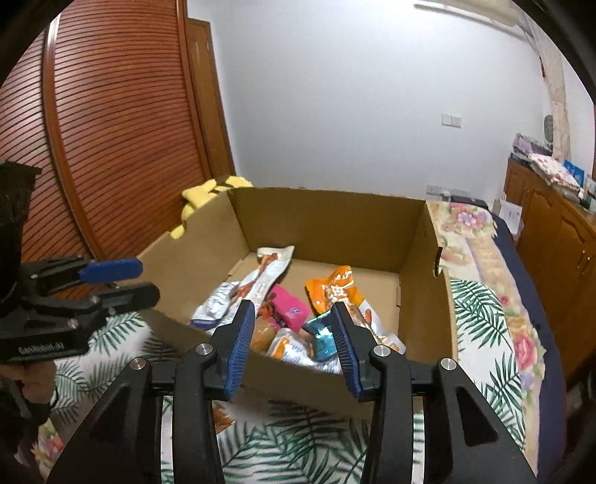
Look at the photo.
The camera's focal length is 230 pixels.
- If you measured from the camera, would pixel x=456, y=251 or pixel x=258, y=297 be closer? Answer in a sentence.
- When pixel x=456, y=251 and pixel x=258, y=297 are compared by distance to the camera, the closer is pixel x=258, y=297.
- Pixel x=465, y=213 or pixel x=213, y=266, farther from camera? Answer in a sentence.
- Between pixel x=465, y=213 and pixel x=213, y=266, the greater distance from the camera belongs to pixel x=465, y=213.
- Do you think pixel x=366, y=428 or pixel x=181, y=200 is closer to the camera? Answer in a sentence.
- For pixel x=366, y=428 versus pixel x=181, y=200, closer to the camera is pixel x=366, y=428.
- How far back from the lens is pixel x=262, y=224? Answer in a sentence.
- The distance between the camera and pixel x=262, y=224 comes out to 37.2 centimetres.
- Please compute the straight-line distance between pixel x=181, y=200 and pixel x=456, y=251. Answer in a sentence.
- Between pixel x=181, y=200 and pixel x=456, y=251, the distance is 120.3 centimetres.
